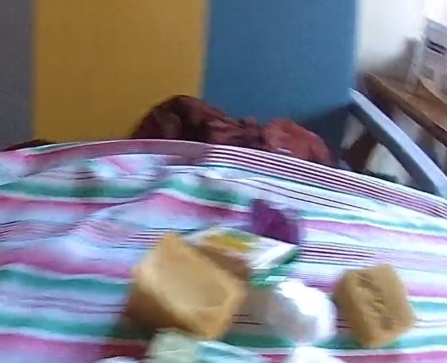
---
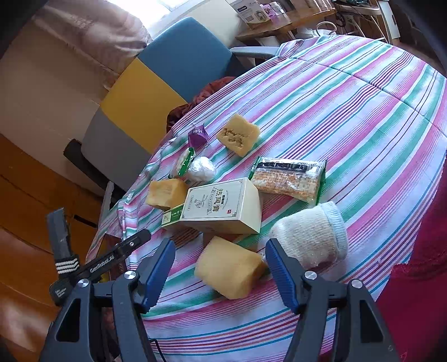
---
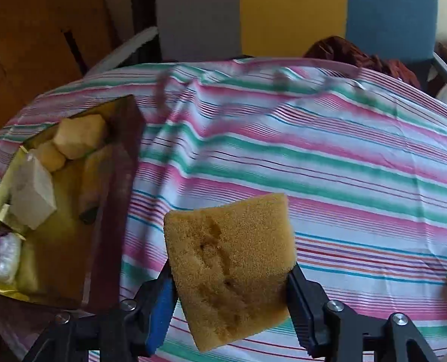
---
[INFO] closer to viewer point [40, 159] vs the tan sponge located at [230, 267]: the tan sponge located at [230, 267]
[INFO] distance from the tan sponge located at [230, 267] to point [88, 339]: 0.067 m
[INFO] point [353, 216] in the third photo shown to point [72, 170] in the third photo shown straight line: 0.378 m
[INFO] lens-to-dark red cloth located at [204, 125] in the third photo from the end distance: 0.685 m
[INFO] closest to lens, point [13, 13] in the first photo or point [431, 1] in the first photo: point [13, 13] in the first photo
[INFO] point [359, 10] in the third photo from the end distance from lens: 0.966 m
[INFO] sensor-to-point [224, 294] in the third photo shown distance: 0.096 m
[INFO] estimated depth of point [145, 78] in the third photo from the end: 0.922 m
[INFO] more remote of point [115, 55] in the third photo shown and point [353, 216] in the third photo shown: point [115, 55] in the third photo shown
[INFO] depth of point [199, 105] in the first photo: 0.712 m
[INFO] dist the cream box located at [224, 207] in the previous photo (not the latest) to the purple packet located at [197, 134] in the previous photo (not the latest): 0.226 m
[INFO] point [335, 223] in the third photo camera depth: 0.205 m
